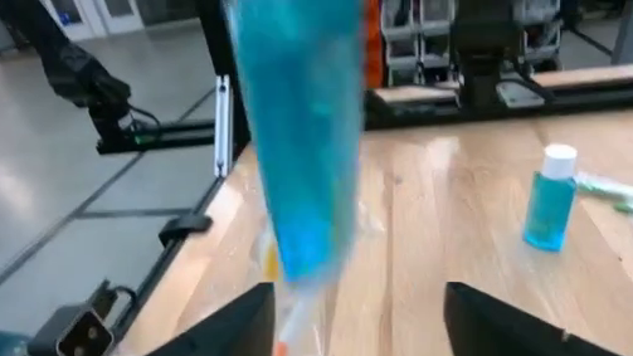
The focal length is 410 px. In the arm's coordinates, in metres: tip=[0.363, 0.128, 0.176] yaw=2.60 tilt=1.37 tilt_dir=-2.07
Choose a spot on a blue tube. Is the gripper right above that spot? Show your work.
Blue tube: at (297, 35)
Spot straight below the gripper: (358, 298)
Offset right in the picture ≈ -0.002 m
Offset up in the picture ≈ -0.009 m (measured in the arm's xy plane; from this camera angle, the point appears above the landing spot)
Picture right, in the arm's axes = (cos(yaw), sin(yaw)) = (cos(2.60), sin(2.60)) = (-0.857, 0.516)
Picture up, in the arm's axes = (-sin(yaw), cos(yaw)) = (-0.516, -0.857)
Move = offset right · picture right + offset up · picture up = -0.002 · (-0.857, 0.516) + (-0.009) · (-0.516, -0.857) = (0.006, 0.007) m
New position = tip + move = (0.363, 0.128) + (0.006, 0.007) = (0.369, 0.135) m
Length of the move = √(0.006² + 0.007²) = 0.009 m
Lined up (within 0.02 m)? 0.009 < 0.02, so yes
